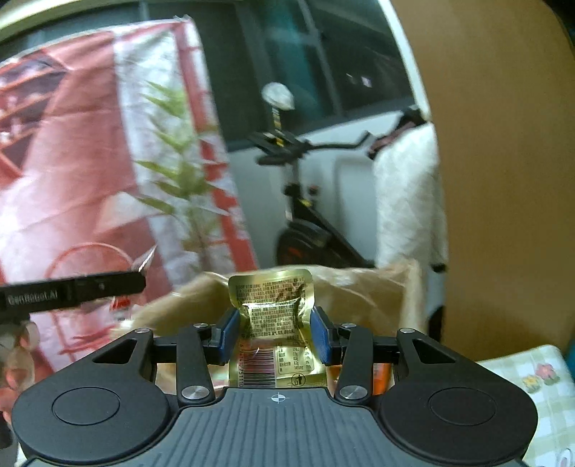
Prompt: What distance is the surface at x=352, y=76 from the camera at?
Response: 115.1 centimetres

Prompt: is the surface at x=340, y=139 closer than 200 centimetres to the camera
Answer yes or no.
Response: yes

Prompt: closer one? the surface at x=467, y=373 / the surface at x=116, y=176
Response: the surface at x=467, y=373

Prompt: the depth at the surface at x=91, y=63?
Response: 67.4 centimetres

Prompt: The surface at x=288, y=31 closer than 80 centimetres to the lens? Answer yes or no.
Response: no

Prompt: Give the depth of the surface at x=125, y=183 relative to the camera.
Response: 86.7 centimetres

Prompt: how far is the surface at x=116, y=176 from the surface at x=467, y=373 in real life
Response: 106.2 centimetres

